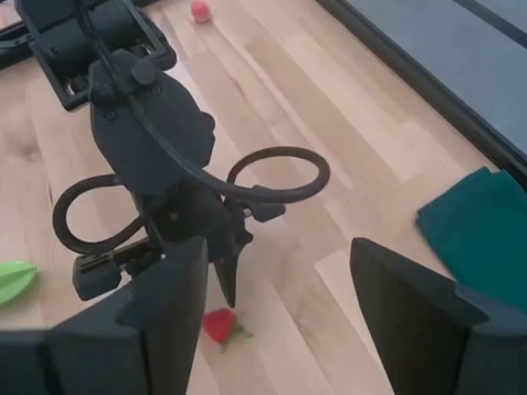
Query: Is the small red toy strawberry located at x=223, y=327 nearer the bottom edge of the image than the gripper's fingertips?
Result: yep
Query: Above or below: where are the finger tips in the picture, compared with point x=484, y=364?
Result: above
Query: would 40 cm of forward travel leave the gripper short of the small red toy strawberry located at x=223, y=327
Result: nope
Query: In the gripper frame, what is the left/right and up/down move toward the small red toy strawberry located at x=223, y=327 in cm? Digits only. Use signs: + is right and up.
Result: -4.1, -18.8
